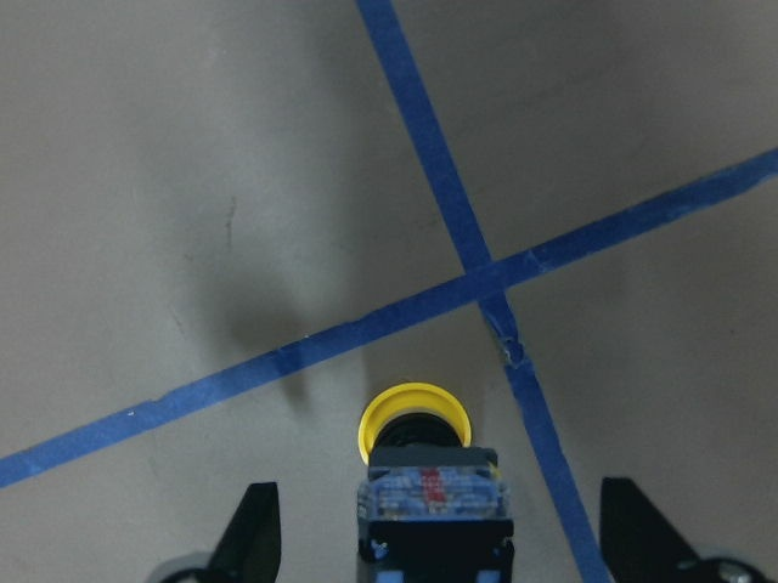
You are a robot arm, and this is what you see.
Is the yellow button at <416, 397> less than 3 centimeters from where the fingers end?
No.

